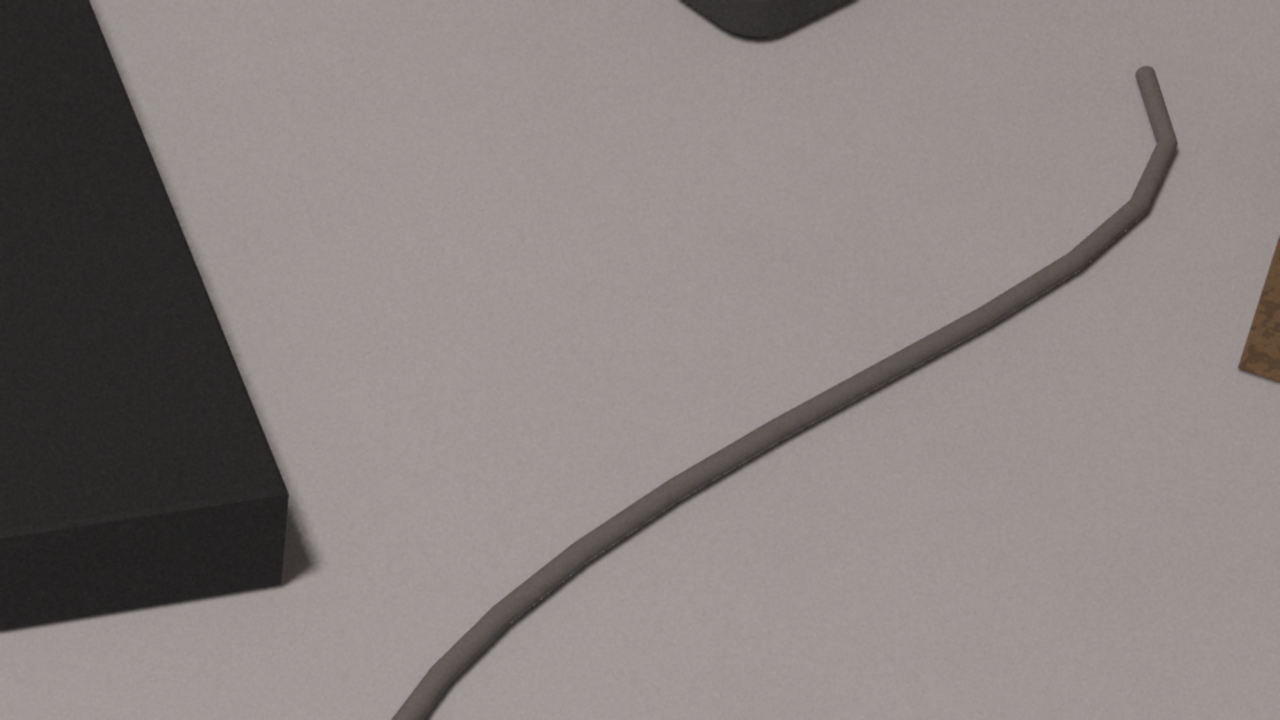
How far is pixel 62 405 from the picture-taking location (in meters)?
0.536

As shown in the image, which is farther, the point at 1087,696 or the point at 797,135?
the point at 797,135

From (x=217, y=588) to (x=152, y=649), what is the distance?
15 millimetres

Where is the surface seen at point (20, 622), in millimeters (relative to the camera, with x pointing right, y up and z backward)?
(-91, -39, -527)

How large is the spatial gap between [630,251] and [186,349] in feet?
0.311

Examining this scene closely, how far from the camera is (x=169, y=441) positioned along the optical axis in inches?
20.99

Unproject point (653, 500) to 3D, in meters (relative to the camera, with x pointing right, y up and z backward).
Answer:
(0.002, -0.022, -0.562)

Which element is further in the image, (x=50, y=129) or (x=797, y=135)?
(x=797, y=135)

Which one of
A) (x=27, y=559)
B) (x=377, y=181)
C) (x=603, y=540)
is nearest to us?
(x=27, y=559)

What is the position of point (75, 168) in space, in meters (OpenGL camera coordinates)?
(-0.091, 0.031, -0.578)

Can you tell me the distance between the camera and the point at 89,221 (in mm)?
569

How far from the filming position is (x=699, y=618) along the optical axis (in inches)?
21.60

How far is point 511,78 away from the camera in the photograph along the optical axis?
64.6 cm

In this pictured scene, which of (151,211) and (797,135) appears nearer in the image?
(151,211)

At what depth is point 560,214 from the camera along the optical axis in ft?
2.028

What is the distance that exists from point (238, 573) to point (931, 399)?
0.125 meters

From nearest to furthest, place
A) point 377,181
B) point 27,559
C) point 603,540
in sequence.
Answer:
point 27,559
point 603,540
point 377,181

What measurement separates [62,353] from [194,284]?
26 mm

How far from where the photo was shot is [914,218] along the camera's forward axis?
24.80 inches

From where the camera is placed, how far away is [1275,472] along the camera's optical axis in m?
0.591

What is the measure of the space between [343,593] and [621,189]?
0.113m

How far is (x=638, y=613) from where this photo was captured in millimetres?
548

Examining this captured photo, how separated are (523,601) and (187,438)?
0.056 meters
